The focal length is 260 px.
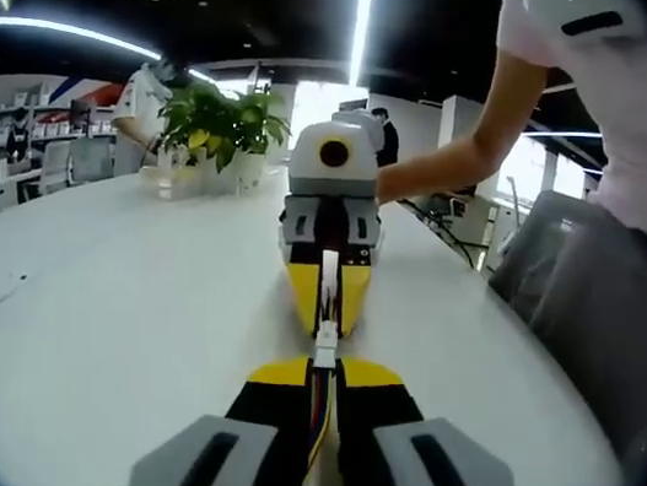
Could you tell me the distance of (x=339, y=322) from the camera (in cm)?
15.2

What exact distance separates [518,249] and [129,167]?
1.536 metres

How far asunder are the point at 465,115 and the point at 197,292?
546.3 centimetres

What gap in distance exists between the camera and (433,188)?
352mm

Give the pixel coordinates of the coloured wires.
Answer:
(322, 405)

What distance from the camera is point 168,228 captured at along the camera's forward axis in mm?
369

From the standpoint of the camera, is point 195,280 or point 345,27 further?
point 345,27

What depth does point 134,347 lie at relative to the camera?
0.139m

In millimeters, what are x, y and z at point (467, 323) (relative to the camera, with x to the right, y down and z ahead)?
(147, 84, 227)

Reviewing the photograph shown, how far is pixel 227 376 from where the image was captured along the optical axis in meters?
0.143

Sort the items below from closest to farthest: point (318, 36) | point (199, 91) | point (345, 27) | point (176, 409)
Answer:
point (176, 409), point (199, 91), point (345, 27), point (318, 36)

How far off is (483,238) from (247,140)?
3.965 m

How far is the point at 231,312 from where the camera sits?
208mm

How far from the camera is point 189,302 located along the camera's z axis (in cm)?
20.8

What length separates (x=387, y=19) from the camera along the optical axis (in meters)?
2.405

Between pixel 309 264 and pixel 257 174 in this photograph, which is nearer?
pixel 309 264

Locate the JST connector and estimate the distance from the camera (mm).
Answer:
(325, 346), 125 mm

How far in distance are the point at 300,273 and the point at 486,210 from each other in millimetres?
4104

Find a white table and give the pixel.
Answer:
(98, 338)

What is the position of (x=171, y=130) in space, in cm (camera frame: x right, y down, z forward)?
(-41.7, -30.2, 56.9)
